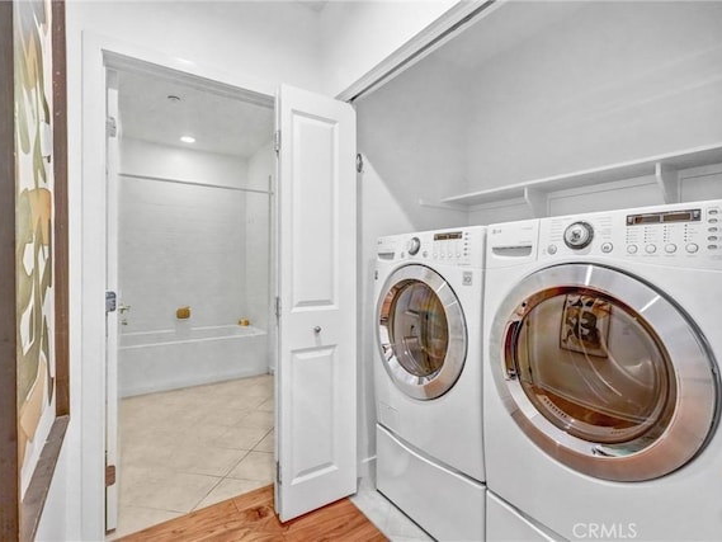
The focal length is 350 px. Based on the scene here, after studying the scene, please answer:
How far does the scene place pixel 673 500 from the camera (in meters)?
0.87

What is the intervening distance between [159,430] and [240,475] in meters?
0.94

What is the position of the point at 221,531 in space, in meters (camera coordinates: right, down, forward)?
(-0.61, 1.15, 1.57)

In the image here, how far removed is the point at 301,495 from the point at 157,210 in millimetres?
3342

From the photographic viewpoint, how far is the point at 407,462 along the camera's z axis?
1.63m

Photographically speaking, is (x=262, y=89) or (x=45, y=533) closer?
(x=45, y=533)

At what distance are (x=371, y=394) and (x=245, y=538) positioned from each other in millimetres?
871

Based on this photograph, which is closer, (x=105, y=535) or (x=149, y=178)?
(x=105, y=535)

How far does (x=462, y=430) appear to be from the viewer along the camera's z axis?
1.38m

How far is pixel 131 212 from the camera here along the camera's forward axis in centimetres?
368

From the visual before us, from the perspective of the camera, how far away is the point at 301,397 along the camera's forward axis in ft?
5.46

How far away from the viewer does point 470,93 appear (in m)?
2.48

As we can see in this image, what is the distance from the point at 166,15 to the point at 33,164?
51.4 inches

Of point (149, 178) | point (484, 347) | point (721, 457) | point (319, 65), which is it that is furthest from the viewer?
point (149, 178)

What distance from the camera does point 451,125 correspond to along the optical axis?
242 centimetres

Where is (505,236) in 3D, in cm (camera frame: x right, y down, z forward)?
(51, -12, 124)

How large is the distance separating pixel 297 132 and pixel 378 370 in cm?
122

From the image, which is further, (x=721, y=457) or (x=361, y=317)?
(x=361, y=317)

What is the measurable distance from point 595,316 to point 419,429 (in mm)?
896

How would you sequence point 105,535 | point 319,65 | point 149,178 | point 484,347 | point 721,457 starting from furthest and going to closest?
point 149,178 > point 319,65 > point 105,535 > point 484,347 > point 721,457

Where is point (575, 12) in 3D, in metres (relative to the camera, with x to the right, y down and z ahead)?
(1.16, -1.39, 1.86)

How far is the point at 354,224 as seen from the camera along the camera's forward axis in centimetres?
180

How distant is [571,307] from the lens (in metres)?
1.08
